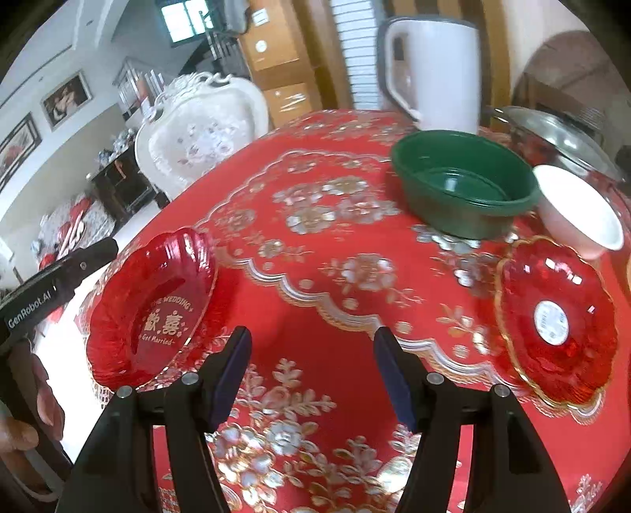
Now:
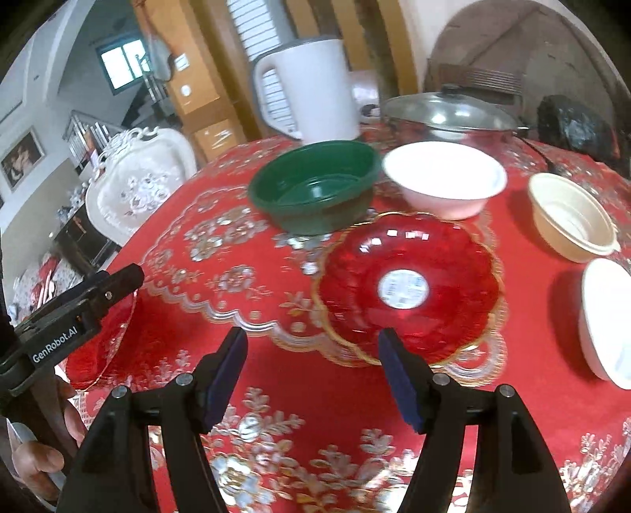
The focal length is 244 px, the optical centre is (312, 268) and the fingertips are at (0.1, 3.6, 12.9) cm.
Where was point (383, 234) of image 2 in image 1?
[541, 261]
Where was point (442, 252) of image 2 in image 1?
[582, 294]
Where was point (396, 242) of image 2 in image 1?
[550, 271]
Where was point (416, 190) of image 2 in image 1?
[571, 223]
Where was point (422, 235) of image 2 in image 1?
[569, 271]
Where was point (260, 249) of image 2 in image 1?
[396, 239]
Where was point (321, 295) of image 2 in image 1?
[504, 319]
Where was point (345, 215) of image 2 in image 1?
[497, 226]
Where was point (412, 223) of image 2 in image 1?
[563, 255]
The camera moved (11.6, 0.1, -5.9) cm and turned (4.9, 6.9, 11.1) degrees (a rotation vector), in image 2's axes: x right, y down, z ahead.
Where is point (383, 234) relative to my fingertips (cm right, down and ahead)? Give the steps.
Match in image 1: (541, 261)
Lens distortion: too large to triangulate
Depth ≈ 23.4 cm
Right of the camera ≈ 7.0 cm
Down from the camera ≈ -3.3 cm
Offset = (right, down, depth) - fingertips = (7.0, -3.3, 23.4) - (0.1, 3.6, 12.9) = (6.9, -6.9, 10.5) cm
Between the fingers? no
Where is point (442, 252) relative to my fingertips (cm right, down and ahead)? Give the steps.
Match in image 1: (582, 294)
Lens distortion: too large to triangulate
Depth ≈ 21.3 cm
Right of the camera ≈ 12.7 cm
Down from the camera ≈ -1.6 cm
Offset = (right, down, depth) - fingertips = (12.7, -1.6, 21.3) - (0.1, 3.6, 12.9) = (12.6, -5.2, 8.4) cm
Between the fingers? no
